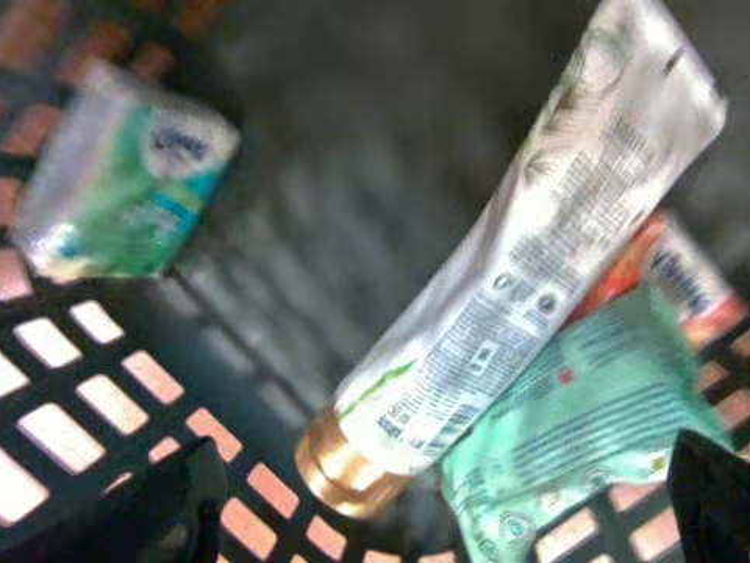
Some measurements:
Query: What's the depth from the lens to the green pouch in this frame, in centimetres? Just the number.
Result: 17.3
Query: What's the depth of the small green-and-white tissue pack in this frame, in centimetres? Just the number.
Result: 18.0
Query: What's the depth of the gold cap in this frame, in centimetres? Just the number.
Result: 18.7
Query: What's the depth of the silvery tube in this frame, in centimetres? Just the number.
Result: 17.4
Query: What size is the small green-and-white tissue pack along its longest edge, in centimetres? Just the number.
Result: 7.9
